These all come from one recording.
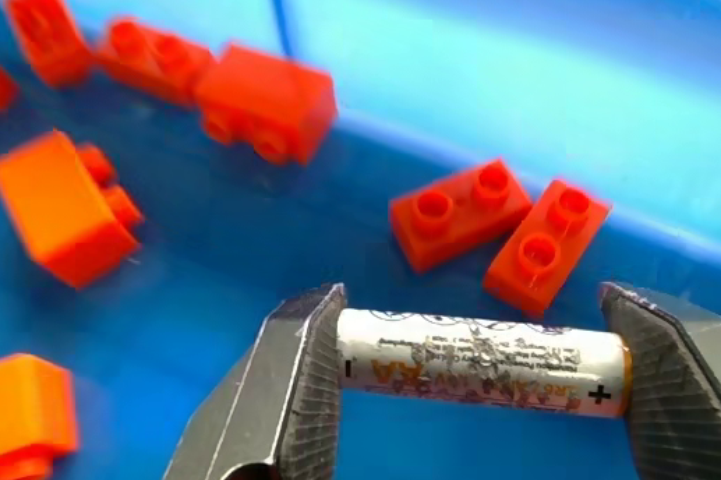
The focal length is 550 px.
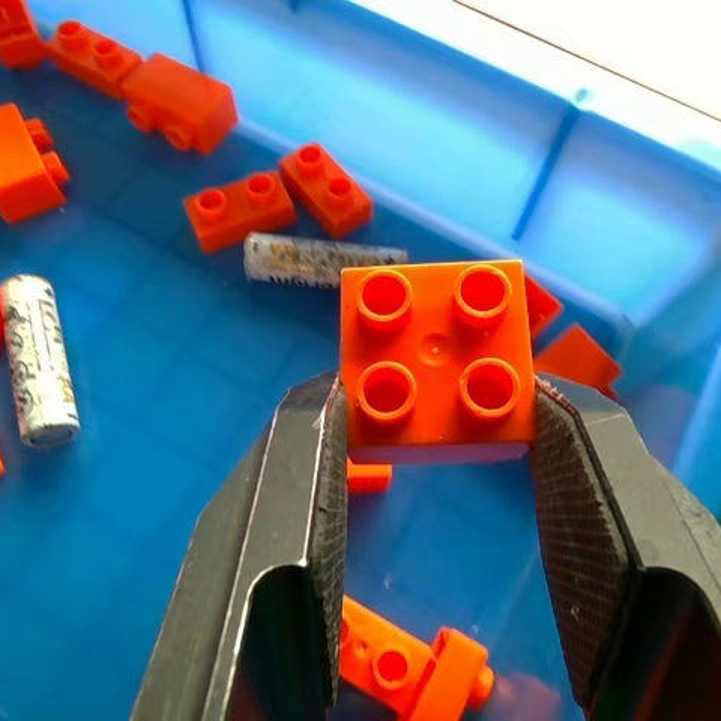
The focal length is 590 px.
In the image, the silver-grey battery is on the left.
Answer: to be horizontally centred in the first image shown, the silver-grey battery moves left.
